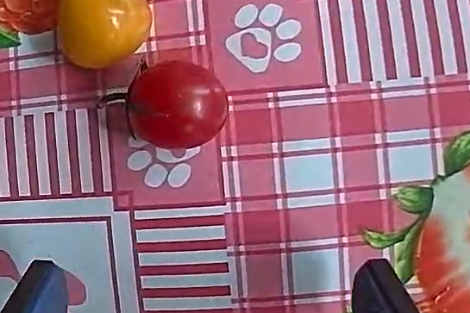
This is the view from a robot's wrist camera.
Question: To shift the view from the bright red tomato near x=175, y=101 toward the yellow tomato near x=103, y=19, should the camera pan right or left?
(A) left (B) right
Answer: A

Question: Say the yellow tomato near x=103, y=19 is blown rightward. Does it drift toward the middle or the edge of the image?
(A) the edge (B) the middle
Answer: B

